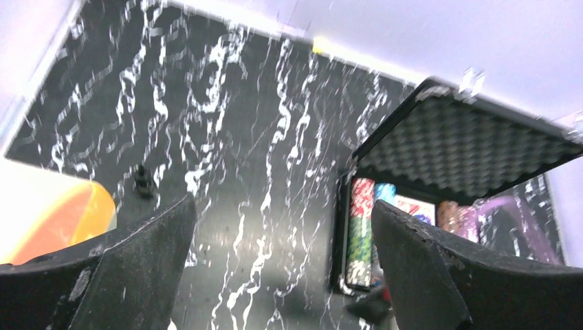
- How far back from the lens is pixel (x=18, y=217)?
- about 20.2 cm
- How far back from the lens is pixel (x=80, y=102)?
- about 46.6 cm
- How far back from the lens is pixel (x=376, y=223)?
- about 14.1 cm
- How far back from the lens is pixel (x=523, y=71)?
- about 67.9 cm
